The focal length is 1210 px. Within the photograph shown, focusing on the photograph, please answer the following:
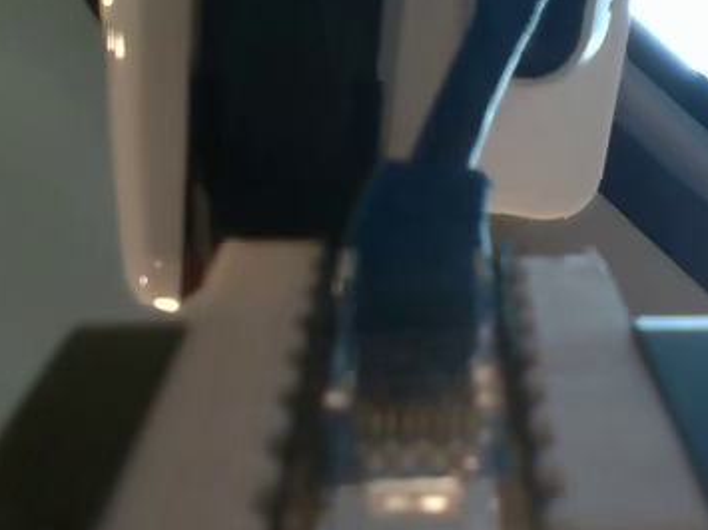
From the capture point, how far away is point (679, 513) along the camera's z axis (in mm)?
78

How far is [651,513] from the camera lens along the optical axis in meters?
0.078

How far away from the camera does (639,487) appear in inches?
3.19

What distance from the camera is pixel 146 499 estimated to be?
81 millimetres

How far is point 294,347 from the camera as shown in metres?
0.100

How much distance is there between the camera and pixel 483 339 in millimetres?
111

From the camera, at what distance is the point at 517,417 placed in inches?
3.69
